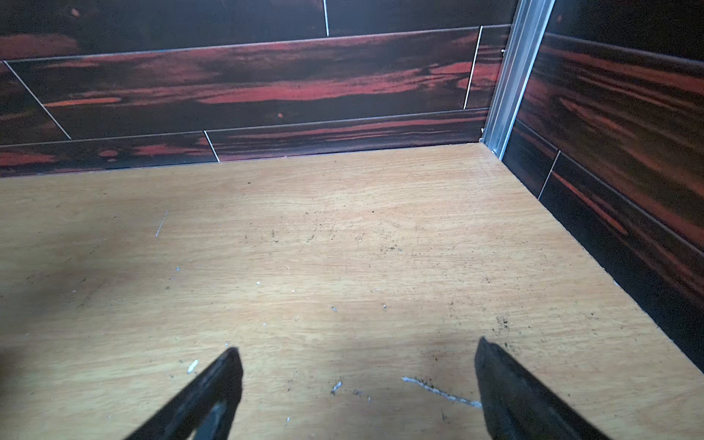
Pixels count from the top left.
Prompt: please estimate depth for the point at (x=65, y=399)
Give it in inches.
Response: about 6.9 in

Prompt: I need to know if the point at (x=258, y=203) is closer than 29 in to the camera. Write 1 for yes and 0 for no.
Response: 1

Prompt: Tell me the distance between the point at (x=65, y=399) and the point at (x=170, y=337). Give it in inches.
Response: about 2.6 in

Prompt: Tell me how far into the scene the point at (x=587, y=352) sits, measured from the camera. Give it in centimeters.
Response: about 18.1 cm

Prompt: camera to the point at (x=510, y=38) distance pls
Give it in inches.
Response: about 14.4 in

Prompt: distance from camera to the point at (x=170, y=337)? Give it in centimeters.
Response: about 20.4 cm

